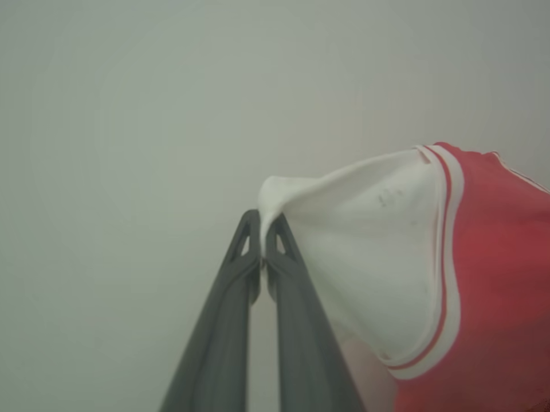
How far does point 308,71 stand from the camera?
0.277 metres

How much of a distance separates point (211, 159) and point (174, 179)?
4.8cm

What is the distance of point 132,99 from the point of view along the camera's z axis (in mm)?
281

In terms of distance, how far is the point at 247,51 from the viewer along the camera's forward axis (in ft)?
0.910

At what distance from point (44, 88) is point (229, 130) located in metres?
0.186

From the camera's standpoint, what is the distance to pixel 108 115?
0.281 meters

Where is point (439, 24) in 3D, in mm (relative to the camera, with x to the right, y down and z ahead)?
(156, -172, 252)

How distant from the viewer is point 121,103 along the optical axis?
280 mm

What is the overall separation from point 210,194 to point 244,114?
101 mm

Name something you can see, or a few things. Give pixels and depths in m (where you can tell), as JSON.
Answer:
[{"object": "garment", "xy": [513, 274]}, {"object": "plain pale wall", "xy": [82, 143], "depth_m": 0.282}]

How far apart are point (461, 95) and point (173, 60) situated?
290mm

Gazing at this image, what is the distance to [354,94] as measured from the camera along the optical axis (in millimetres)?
275

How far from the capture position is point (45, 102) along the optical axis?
26.8cm

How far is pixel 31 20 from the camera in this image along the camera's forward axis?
9.81 inches

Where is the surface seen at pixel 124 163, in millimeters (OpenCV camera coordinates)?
(-162, -46, 299)
